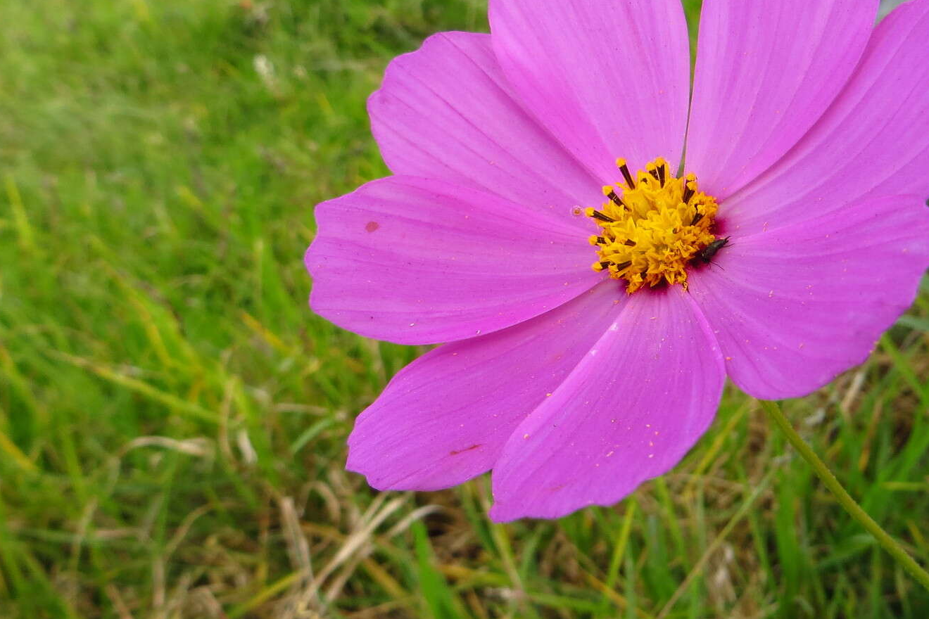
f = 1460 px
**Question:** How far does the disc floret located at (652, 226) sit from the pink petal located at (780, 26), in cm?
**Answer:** Just about 2.7 cm.

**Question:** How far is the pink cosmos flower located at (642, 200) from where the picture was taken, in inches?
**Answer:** Depth: 6.6 in.

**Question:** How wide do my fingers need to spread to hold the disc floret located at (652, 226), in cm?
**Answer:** I'd estimate 1.4 cm.

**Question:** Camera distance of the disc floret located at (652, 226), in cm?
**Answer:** Its depth is about 16.5 cm.

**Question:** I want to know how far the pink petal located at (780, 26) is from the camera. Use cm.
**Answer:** I'd say 15.8 cm.

